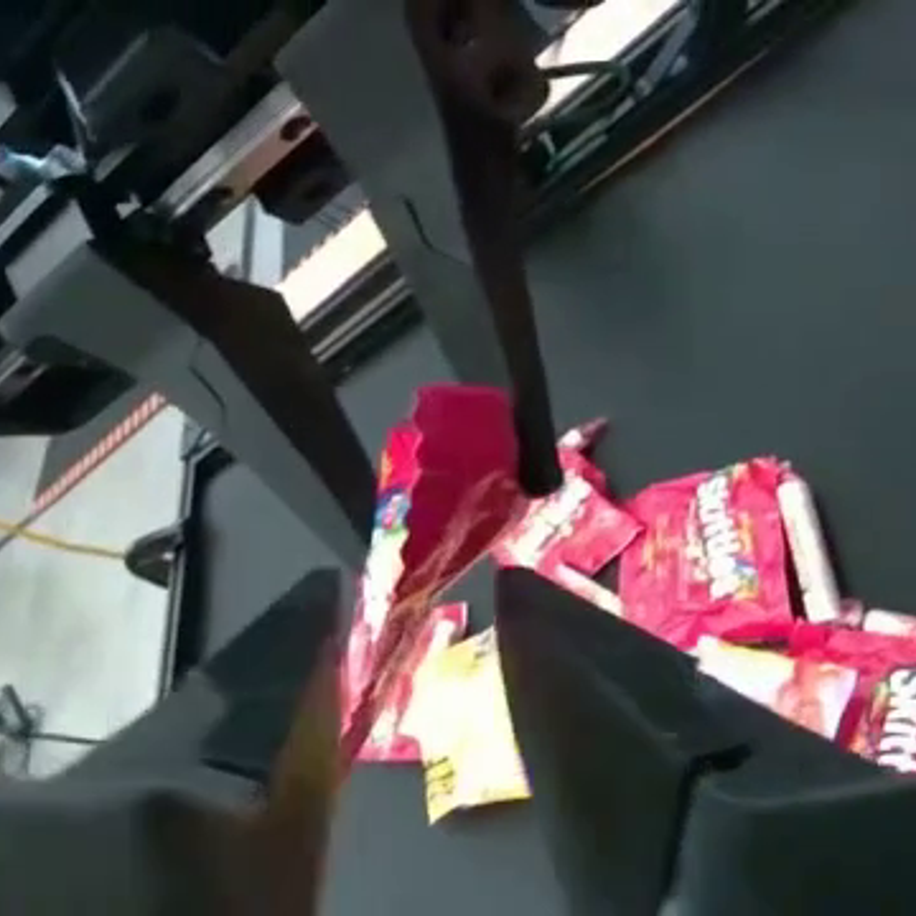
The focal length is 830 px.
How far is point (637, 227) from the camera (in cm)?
48.2
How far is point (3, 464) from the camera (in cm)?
427.3
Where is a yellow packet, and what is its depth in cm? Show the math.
Location: (461, 726)
Opposite edges: (445, 649), (479, 806)
Size in pixels = sqrt((479 - 445)**2 + (806 - 649)**2) = 161 px
Real size ~ 7.4 cm
Distance from the camera = focal length * real size / size in pixels = 830 * 7.4 / 161 = 38.1 cm
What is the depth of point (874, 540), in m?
0.312
